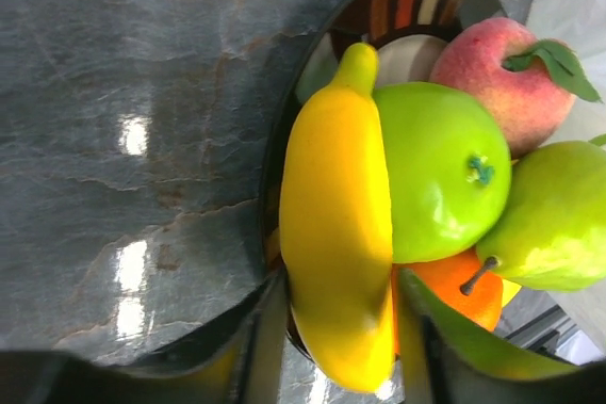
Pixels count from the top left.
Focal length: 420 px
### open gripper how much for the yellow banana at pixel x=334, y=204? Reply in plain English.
Around 3.5 centimeters across.

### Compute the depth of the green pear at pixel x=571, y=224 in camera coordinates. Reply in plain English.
Depth: 17.2 centimeters.

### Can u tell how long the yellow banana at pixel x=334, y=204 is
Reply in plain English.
Approximately 10.6 centimeters.

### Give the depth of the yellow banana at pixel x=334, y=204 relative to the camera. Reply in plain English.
Close to 12.4 centimeters.

